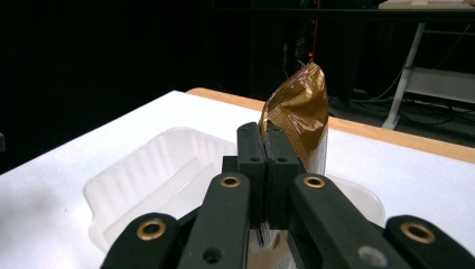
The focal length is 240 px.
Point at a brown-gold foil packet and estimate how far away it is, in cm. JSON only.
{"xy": [296, 107], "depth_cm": 12.0}
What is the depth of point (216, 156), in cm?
27.3
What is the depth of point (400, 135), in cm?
42.0
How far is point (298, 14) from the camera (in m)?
1.02
